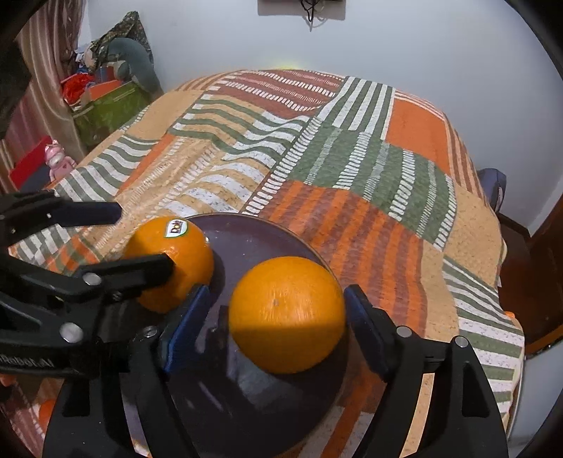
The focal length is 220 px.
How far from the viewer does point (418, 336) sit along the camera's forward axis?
0.215 ft

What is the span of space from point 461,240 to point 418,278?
0.323ft

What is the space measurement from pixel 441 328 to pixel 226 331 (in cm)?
16.0

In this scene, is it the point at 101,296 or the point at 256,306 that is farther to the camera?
the point at 256,306

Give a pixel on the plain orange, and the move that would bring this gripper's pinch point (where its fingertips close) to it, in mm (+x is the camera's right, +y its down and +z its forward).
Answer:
[287, 314], offset (5, 1, -32)

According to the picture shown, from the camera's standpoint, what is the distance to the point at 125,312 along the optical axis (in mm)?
134

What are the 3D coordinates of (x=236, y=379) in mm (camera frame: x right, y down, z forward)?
(-24, 90, 111)

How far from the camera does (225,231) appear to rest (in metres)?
0.174

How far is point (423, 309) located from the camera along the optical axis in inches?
5.23

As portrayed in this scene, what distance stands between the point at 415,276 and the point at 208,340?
183 mm

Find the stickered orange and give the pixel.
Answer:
(176, 261)

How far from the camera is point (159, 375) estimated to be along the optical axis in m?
0.053

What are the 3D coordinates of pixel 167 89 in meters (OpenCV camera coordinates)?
(-0.719, -0.962, 1.090)

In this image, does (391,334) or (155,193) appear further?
(155,193)

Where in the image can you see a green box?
(106,109)

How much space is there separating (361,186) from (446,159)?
0.195m

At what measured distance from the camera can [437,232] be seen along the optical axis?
0.195 metres

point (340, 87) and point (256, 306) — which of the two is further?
point (340, 87)

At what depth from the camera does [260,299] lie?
0.103 meters

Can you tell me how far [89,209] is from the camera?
0.360ft
